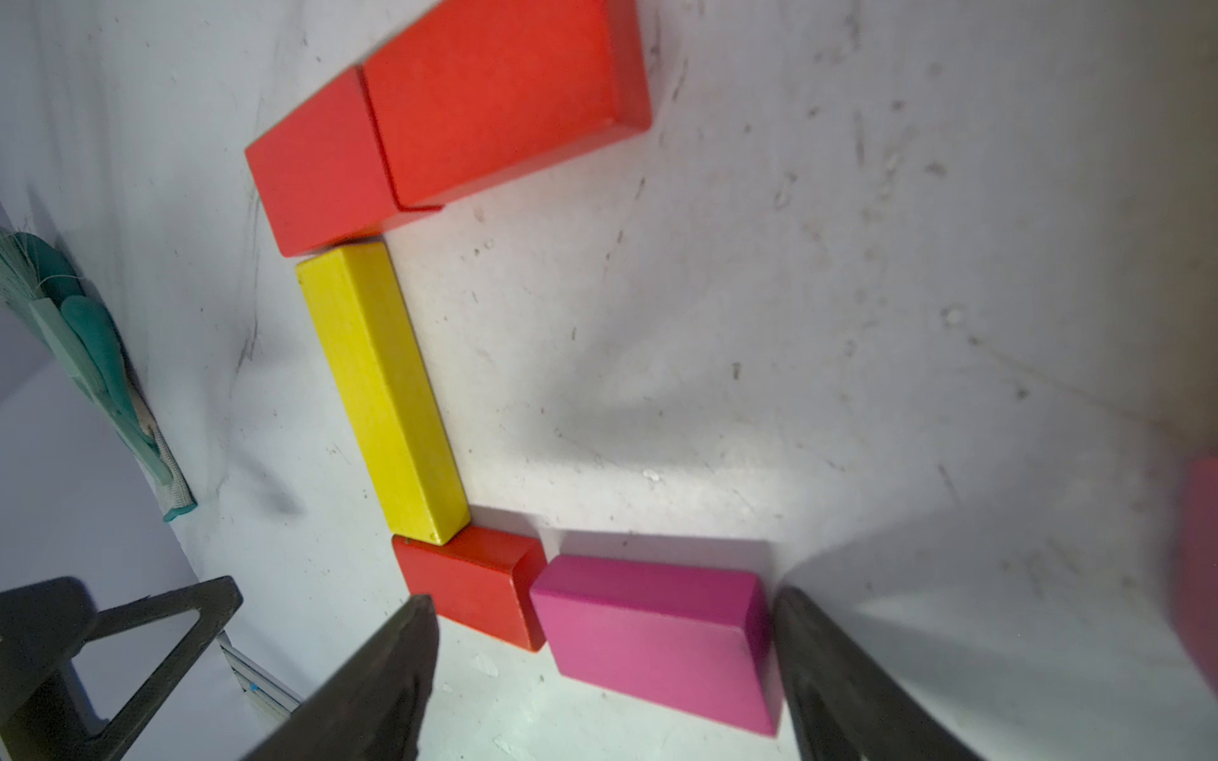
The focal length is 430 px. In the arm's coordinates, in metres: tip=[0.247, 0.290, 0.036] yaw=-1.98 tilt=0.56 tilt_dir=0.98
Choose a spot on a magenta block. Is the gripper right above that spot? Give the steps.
Magenta block: pixel (653, 630)
Going straight down, the gripper lands at: (630, 576)
Offset right in the picture: about 0.009 m
Offset up in the picture: about -0.007 m
Picture right, in the arm's axes = (cos(yaw), sin(yaw)) = (cos(-1.98), sin(-1.98)) = (-0.398, -0.917)
Picture up, in the arm's axes = (-sin(yaw), cos(yaw)) = (0.917, -0.398)
Move = offset right * picture right + offset up * picture up = 0.009 * (-0.398, -0.917) + (-0.007) * (0.917, -0.398) = (-0.010, -0.005) m
New position = tip + move = (0.247, 0.290) + (-0.010, -0.005) = (0.237, 0.285) m
Distance to move = sqrt((-0.010)^2 + (-0.005)^2) = 0.011 m
Lined up (within 0.02 m)? 0.011 < 0.02, so yes
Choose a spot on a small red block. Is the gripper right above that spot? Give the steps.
Small red block: pixel (319, 170)
Going straight down, the gripper lands at: (630, 576)
Offset right in the picture: about -0.088 m
Offset up in the picture: about 0.086 m
Picture right, in the arm's axes = (cos(yaw), sin(yaw)) = (cos(-1.98), sin(-1.98)) = (-0.398, -0.917)
Picture up, in the arm's axes = (-sin(yaw), cos(yaw)) = (0.917, -0.398)
Move = offset right * picture right + offset up * picture up = -0.088 * (-0.398, -0.917) + 0.086 * (0.917, -0.398) = (0.114, 0.046) m
New position = tip + move = (0.247, 0.290) + (0.114, 0.046) = (0.361, 0.336) m
Distance to move = sqrt(0.114^2 + 0.046^2) = 0.123 m
Lined up (within 0.02 m)? 0.123 >= 0.02, so no
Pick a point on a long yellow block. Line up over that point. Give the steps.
Long yellow block: pixel (349, 283)
Going straight down, the gripper lands at: (630, 576)
Offset right in the picture: about -0.085 m
Offset up in the picture: about 0.059 m
Picture right, in the arm's axes = (cos(yaw), sin(yaw)) = (cos(-1.98), sin(-1.98)) = (-0.398, -0.917)
Picture up, in the arm's axes = (-sin(yaw), cos(yaw)) = (0.917, -0.398)
Move = offset right * picture right + offset up * picture up = -0.085 * (-0.398, -0.917) + 0.059 * (0.917, -0.398) = (0.088, 0.054) m
New position = tip + move = (0.247, 0.290) + (0.088, 0.054) = (0.335, 0.344) m
Distance to move = sqrt(0.088^2 + 0.054^2) = 0.103 m
Lined up before moving (within 0.02 m)? 0.103 >= 0.02, so no
